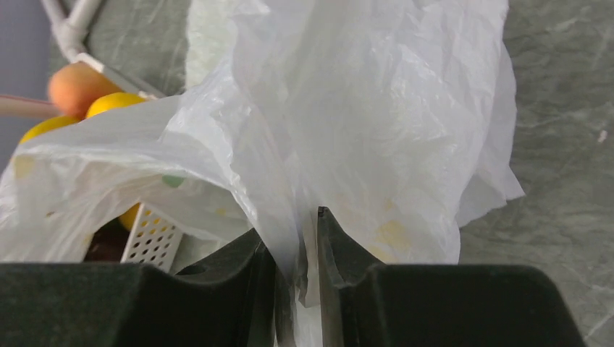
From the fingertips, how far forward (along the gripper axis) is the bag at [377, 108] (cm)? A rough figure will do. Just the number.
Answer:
8
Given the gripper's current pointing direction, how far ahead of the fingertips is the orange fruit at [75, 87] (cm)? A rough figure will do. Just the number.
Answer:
22
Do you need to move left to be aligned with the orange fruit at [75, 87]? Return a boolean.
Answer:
True
